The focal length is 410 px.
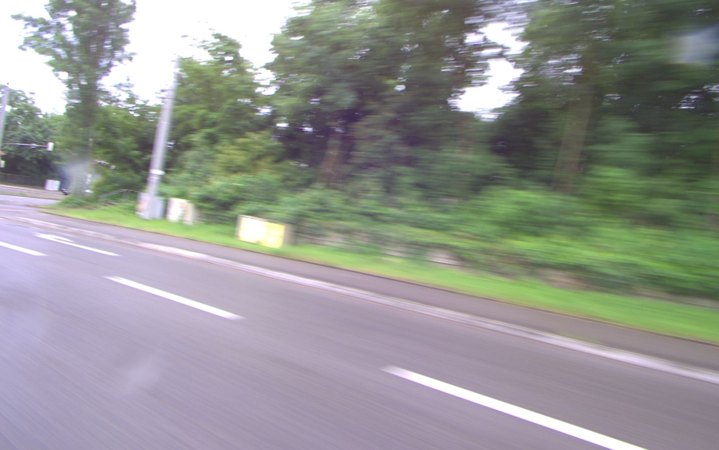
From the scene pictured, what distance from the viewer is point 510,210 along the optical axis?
1159 cm

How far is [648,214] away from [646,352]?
6766mm

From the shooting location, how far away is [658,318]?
28.2 feet

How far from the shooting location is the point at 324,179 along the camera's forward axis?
807 inches

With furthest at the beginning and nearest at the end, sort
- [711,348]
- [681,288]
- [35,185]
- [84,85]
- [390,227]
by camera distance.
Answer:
[35,185], [84,85], [390,227], [681,288], [711,348]

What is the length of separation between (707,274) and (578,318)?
314cm

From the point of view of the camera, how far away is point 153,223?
2022 cm

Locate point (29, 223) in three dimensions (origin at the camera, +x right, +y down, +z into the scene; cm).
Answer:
(-1429, -5, 1833)

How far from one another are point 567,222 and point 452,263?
3.69m

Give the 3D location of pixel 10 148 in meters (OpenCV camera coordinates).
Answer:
(-48.64, -10.27, 59.05)

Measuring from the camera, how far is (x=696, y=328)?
25.5ft

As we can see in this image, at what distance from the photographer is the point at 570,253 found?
10.4 metres

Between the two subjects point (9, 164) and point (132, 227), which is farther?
point (9, 164)

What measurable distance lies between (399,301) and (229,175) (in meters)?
16.9

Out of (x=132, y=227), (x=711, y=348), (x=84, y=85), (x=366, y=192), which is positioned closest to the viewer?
(x=711, y=348)

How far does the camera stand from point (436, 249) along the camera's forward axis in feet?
41.8

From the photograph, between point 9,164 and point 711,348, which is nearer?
point 711,348

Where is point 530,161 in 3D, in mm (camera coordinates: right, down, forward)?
(8030, -2840, 18958)

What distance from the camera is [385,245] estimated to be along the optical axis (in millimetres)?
13857

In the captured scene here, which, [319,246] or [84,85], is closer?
[319,246]

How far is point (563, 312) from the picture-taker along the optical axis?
8776 mm

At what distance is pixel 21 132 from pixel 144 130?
129 feet

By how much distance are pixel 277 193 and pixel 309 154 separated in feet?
12.1
